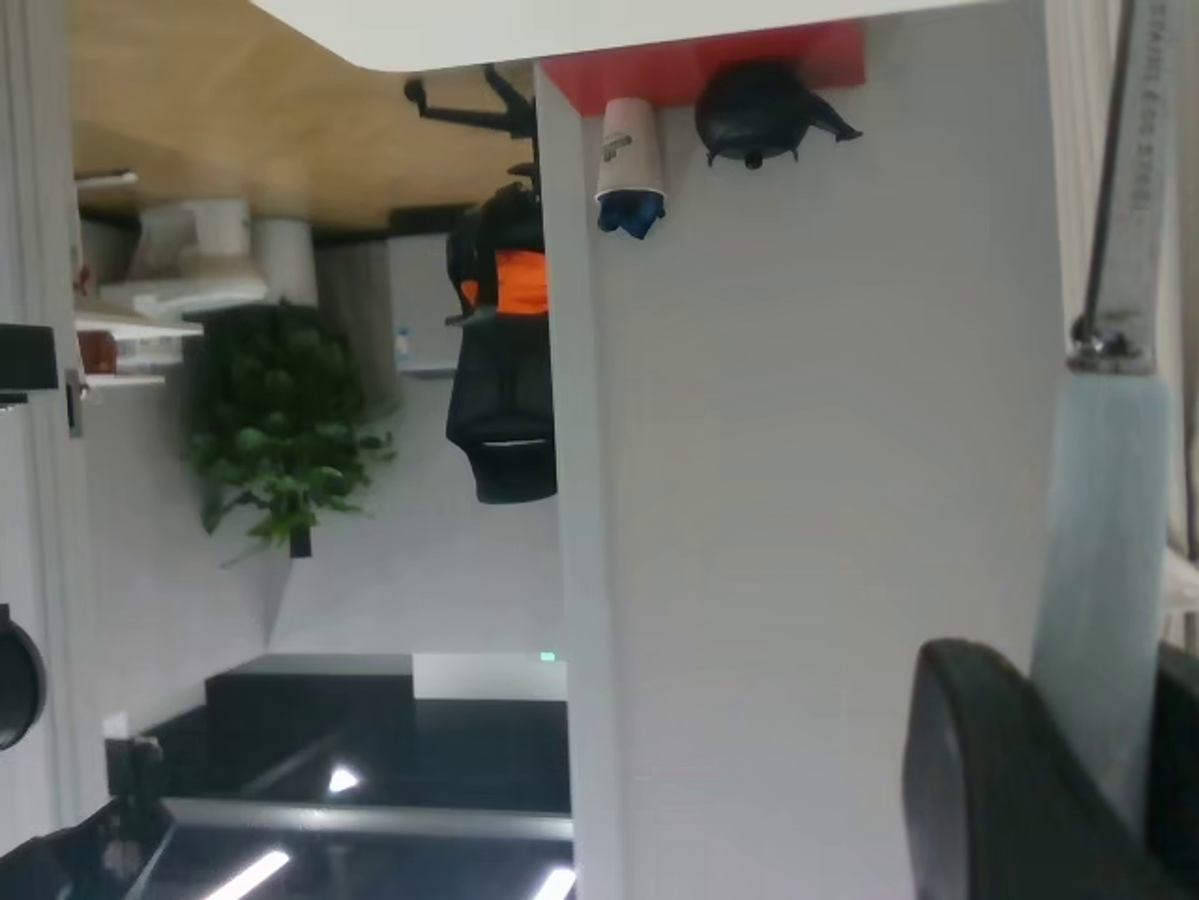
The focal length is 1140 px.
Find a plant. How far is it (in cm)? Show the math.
Pixel: (281, 443)
Edge pixels: (183, 445), (363, 401)
Size in pixels = √((363 − 183)² + (445 − 401)²) = 185 px
True size ≈ 79.2 cm
Depth = focal length × true size / size in pixels = 1140 × 79.2 / 185 = 488.0 cm
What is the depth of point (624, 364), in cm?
162.7
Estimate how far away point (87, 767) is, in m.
2.110
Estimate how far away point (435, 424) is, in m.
5.023
